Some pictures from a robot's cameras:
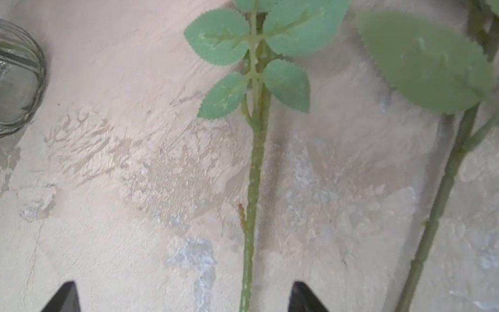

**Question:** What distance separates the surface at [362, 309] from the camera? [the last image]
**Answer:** 168 mm

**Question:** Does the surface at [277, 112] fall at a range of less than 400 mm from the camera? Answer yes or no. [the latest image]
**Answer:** yes

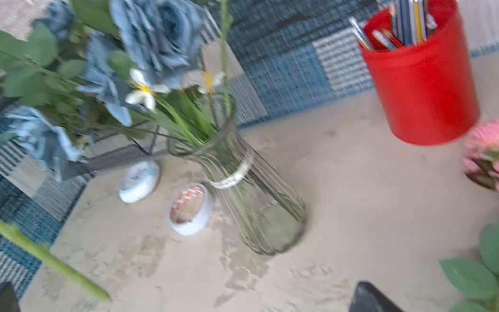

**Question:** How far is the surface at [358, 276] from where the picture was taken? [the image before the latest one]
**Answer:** 170 mm

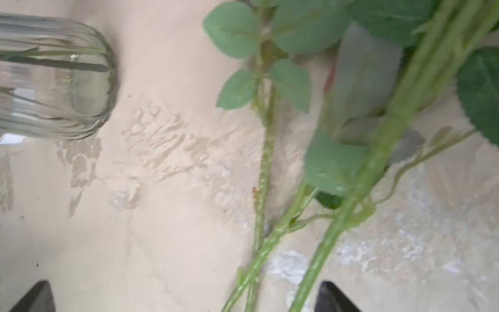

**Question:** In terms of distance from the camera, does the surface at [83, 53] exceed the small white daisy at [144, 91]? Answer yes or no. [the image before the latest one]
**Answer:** yes

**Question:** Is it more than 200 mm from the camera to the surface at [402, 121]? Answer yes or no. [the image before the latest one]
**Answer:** yes

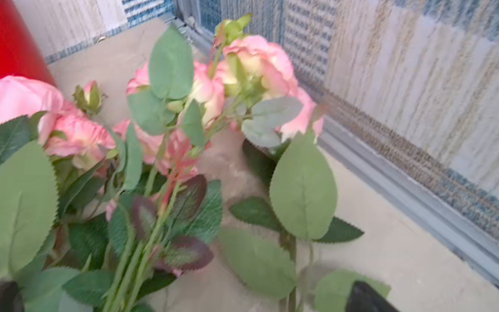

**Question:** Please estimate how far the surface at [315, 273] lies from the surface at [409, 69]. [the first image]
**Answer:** 101 mm

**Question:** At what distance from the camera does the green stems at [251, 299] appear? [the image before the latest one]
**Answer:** 211 mm

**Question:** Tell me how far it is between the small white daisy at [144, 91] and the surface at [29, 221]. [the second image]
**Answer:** 776 mm

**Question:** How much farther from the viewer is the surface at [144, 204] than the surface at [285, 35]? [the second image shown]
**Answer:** 131 mm

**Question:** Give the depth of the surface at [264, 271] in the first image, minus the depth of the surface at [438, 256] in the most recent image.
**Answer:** -77 mm

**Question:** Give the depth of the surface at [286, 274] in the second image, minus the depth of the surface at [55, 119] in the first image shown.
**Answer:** 202 mm

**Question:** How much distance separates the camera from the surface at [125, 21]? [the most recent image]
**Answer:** 474 mm

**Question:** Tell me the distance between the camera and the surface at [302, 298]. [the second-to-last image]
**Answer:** 166 mm

